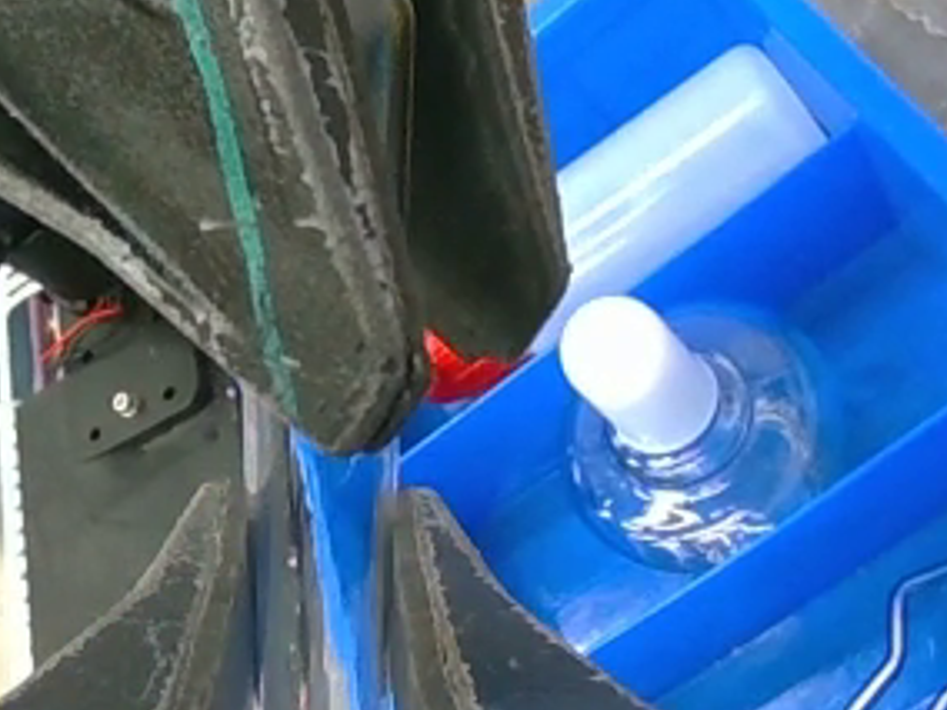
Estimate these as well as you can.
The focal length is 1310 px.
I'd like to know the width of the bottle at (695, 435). 6 centimeters.
